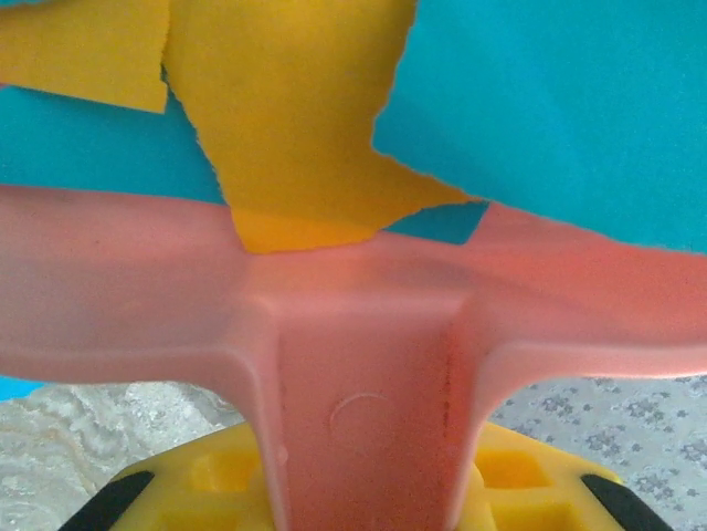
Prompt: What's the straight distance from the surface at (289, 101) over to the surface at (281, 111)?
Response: 2 millimeters

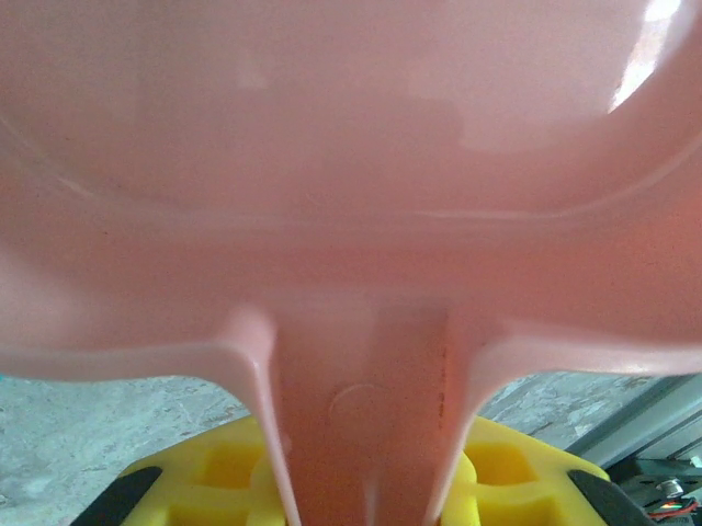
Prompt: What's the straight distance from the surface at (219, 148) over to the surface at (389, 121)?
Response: 29 millimeters

